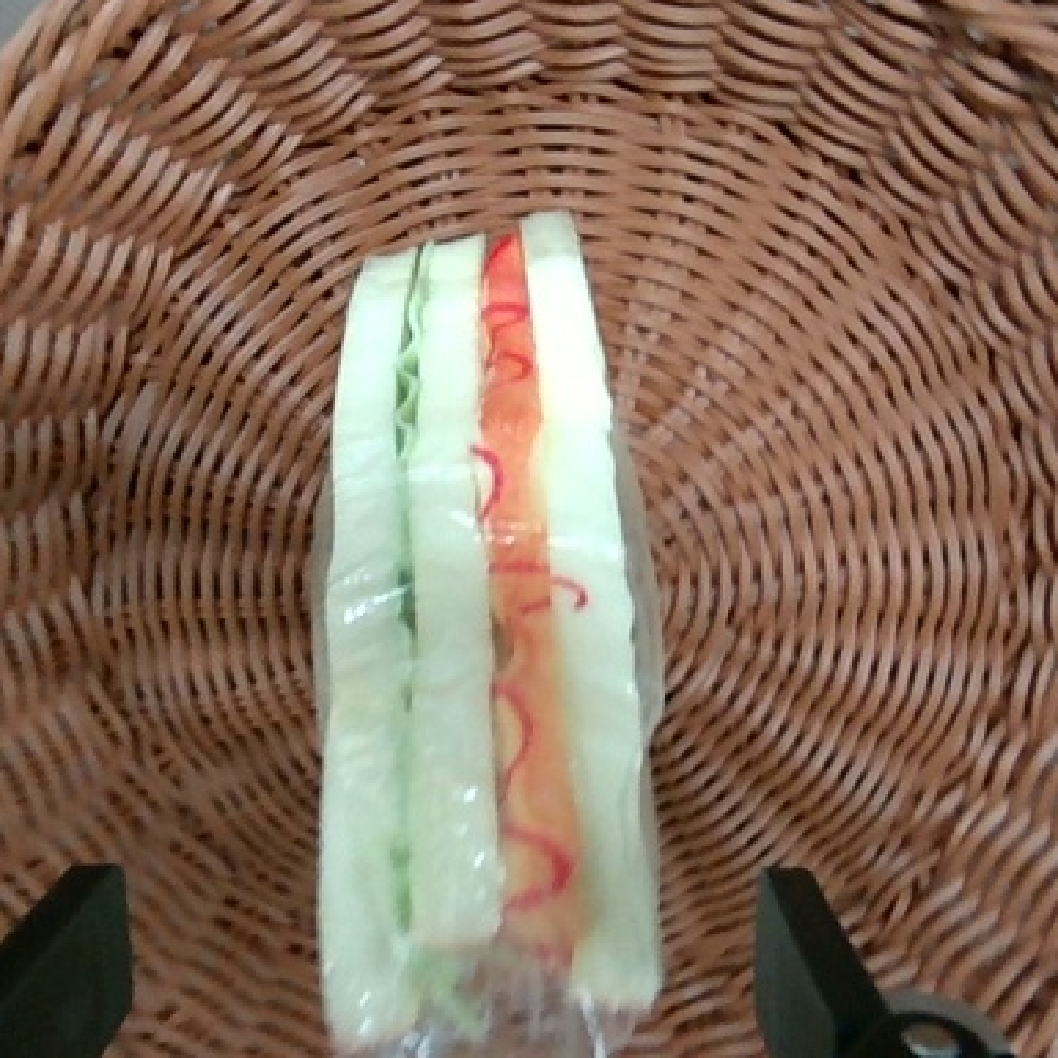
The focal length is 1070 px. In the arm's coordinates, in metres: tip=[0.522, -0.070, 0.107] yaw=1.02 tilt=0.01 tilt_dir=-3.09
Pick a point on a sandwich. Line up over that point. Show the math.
Sandwich: pixel (485, 699)
Going straight down, the gripper lands at: (450, 885)
Error right in the image ≈ 0.006 m
Error up in the image ≈ 0.032 m
Image right, in the arm's axes = (cos(yaw), sin(yaw)) = (cos(1.02), sin(1.02)) = (0.523, 0.852)
Image up, in the arm's axes = (-sin(yaw), cos(yaw)) = (-0.852, 0.523)
Move = error right × image right + error up × image up = 0.006 × (0.523, 0.852) + 0.032 × (-0.852, 0.523) = (-0.024, 0.022) m
Goal = tip + move = (0.522, -0.070) + (-0.024, 0.022) = (0.498, -0.048) m
Distance to move = √((-0.024)² + 0.022²) = 0.033 m
Lined up to begin with (within 0.02 m)? 0.033 ≥ 0.02, so no
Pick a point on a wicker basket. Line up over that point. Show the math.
Wicker basket: pixel (963, 284)
Going straight down, the gripper lands at: (450, 885)
Error right in the image ≈ 0.110 m
Error up in the image ≈ 0.097 m
Image right, in the arm's axes = (cos(yaw), sin(yaw)) = (cos(1.02), sin(1.02)) = (0.523, 0.852)
Image up, in the arm's axes = (-sin(yaw), cos(yaw)) = (-0.852, 0.523)
Move = error right × image right + error up × image up = 0.110 × (0.523, 0.852) + 0.097 × (-0.852, 0.523) = (-0.025, 0.144) m
Goal = tip + move = (0.522, -0.070) + (-0.025, 0.144) = (0.497, 0.074) m
Distance to move = √((-0.025)² + 0.144²) = 0.146 m
Lined up to begin with (within 0.02 m)? 0.146 ≥ 0.02, so no
